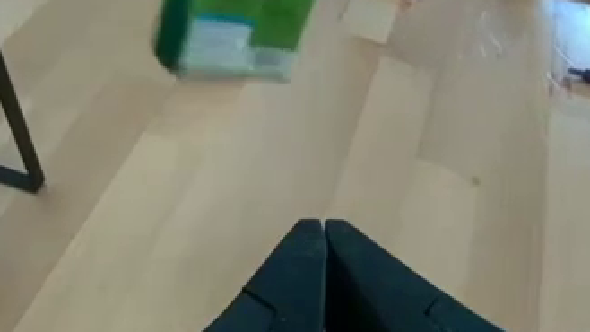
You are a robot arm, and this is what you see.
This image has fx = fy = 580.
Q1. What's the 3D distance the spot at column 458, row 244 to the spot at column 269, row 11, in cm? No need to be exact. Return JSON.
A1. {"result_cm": 20}

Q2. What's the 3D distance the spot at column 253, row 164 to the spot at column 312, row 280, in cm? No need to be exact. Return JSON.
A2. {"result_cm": 32}

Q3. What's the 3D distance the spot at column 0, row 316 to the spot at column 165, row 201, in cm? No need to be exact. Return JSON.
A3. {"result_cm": 12}

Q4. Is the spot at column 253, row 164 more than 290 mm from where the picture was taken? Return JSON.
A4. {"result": true}

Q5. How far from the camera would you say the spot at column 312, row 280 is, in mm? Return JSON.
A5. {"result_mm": 81}

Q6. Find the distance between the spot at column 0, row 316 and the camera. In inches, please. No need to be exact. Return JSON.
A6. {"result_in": 12}

